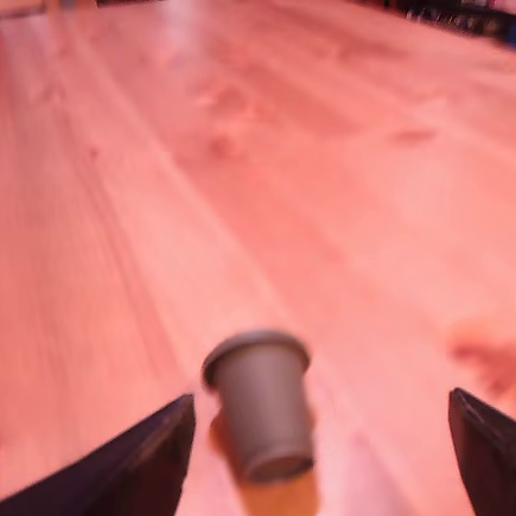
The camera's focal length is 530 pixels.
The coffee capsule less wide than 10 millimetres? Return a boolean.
False
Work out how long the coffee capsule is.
Approx. 44 millimetres.
